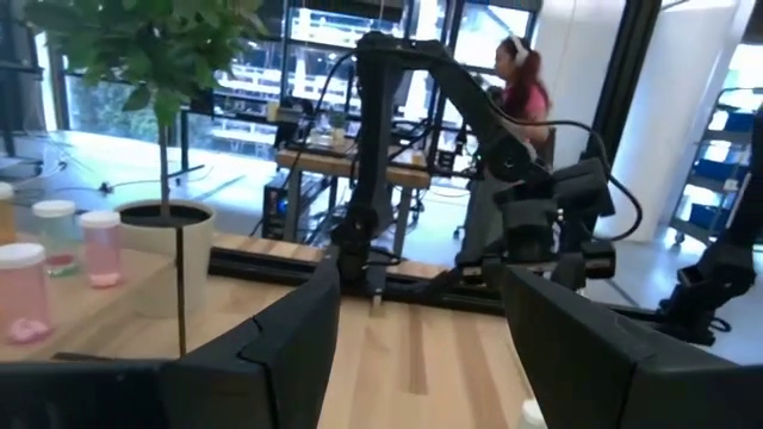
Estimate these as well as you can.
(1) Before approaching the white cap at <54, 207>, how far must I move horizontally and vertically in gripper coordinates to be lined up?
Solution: The gripper should go 11.3 in to the left and 1.8 in down.
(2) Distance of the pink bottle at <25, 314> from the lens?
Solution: 10.0 in.
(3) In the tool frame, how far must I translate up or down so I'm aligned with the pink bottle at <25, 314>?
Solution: Move the gripper 3.6 in down.
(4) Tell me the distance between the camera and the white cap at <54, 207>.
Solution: The depth is 12.5 in.
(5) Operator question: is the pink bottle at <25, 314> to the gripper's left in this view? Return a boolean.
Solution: true
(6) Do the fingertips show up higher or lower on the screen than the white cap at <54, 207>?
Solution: The fingertips are lower in the photo.
